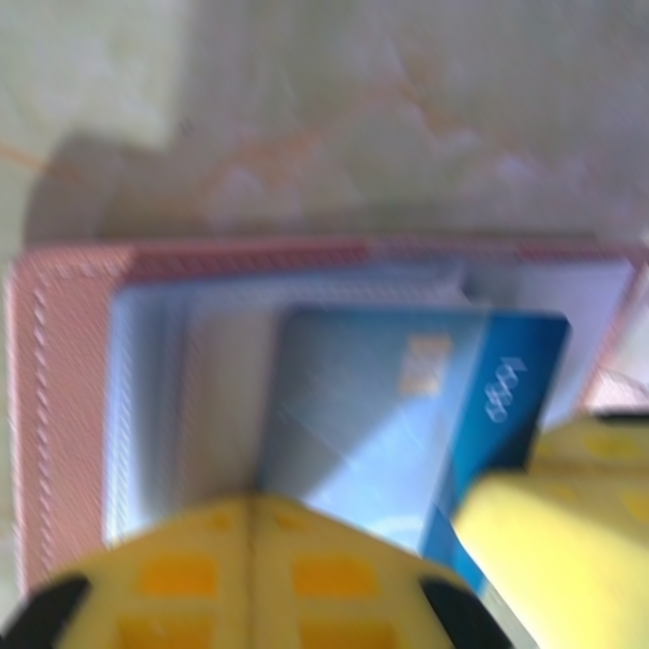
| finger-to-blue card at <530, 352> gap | 56 millimeters |
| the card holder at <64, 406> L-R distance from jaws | 27 millimeters left |
